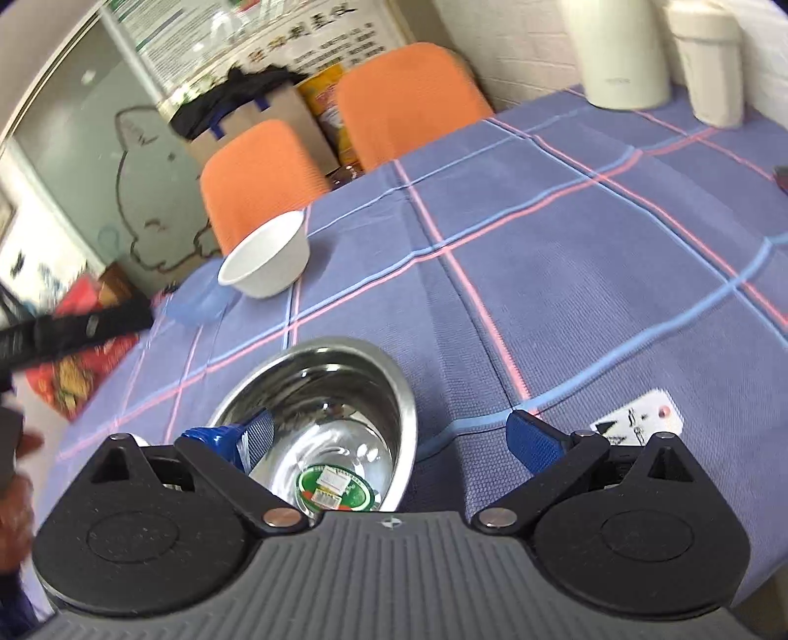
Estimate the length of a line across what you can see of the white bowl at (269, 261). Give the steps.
Physical size ≈ 9.3 cm
Edge pixels: (235, 287), (305, 230)
Size in the image = √((305 - 235)² + (287 - 230)²) = 90 px
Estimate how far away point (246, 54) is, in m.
1.023
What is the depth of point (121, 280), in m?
1.448
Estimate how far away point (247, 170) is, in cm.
88.2
